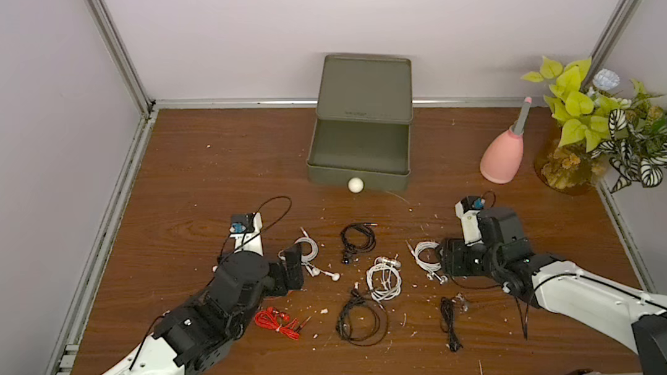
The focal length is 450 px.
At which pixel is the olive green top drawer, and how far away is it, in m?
(360, 143), 0.947 m
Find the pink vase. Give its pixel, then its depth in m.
(501, 160), 1.029 m
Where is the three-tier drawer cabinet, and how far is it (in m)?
(363, 99), 0.955 m
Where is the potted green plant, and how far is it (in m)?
(597, 133), 0.850 m
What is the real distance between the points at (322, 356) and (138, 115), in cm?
84.3
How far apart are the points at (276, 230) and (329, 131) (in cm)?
25.1
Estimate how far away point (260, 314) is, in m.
0.870
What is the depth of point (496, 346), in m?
0.827
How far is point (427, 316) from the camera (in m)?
0.870
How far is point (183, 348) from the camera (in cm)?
56.3
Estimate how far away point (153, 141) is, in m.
1.178
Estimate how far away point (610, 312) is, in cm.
51.9
